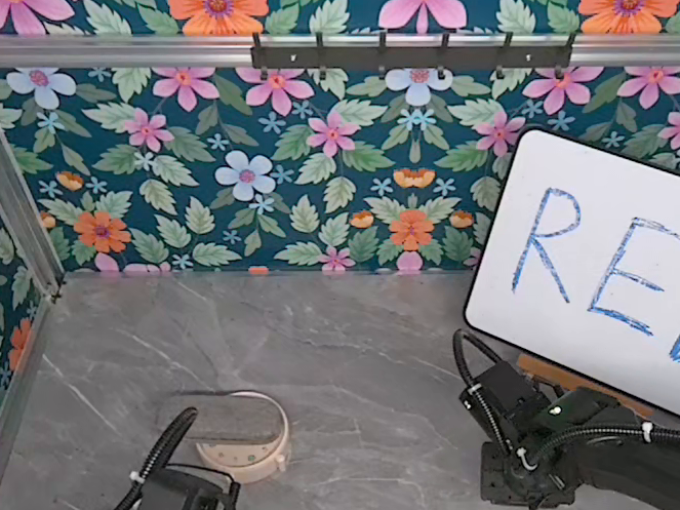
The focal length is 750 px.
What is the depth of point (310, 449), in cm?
102.6
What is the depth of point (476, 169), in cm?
110.8
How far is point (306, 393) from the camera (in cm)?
108.4
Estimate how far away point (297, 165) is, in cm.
110.5
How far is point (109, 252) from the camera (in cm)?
123.6
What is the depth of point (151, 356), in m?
1.132
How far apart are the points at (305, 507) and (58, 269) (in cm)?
62.4
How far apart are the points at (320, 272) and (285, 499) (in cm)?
43.3
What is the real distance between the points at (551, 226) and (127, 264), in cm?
69.5
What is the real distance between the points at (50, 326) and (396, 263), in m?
0.575
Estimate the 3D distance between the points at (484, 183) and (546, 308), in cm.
23.4
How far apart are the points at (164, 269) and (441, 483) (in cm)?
60.4
